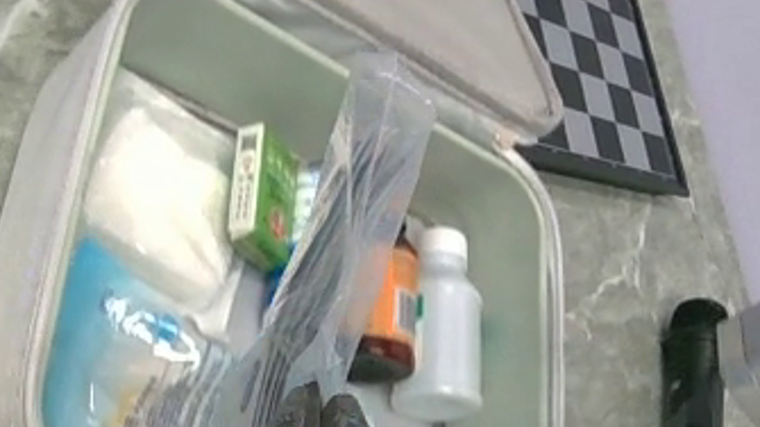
longest dimension the small green box at column 266, row 171
(Unit: centimetres) No need to be exact. Answer in JSON.
Answer:
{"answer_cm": 6}
Width of the small green box at column 266, row 171 please. (Unit: centimetres) No need to be exact. Answer in JSON.
Answer:
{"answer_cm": 3}
What depth does the camera see the small green box at column 266, row 171 at, in centimetres? No need to be exact. Answer in JSON.
Answer:
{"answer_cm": 42}
